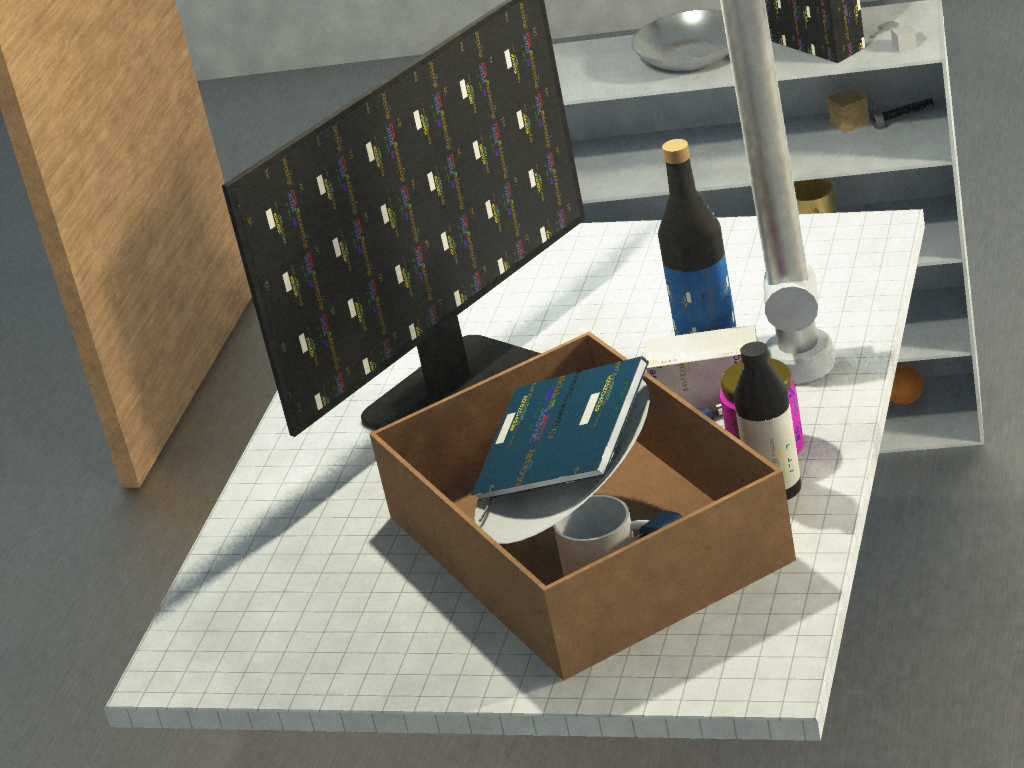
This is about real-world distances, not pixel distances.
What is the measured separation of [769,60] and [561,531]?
58.0cm

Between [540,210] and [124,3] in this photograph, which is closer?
[540,210]

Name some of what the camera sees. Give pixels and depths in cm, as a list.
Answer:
- book (561,429): 284.4 cm
- bottle (692,252): 305.9 cm

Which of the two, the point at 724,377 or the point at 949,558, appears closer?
the point at 724,377

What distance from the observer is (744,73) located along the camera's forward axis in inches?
114.13

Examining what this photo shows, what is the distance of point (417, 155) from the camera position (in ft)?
9.994

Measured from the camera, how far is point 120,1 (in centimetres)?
442.7

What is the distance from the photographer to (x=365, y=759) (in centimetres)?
374.2

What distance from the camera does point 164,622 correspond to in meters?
2.926

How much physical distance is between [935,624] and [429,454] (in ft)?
3.534

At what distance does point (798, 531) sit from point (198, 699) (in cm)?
68.4

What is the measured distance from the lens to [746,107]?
2924mm

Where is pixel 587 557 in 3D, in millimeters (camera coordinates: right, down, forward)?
(81, 187, 2780)

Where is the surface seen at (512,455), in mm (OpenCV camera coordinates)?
(1, 80, 2890)

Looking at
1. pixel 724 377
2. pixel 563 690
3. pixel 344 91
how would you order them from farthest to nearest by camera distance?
pixel 344 91, pixel 724 377, pixel 563 690

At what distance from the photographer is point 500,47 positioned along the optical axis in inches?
122.52

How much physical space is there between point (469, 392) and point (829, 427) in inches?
16.65

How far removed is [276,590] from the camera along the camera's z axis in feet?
9.643
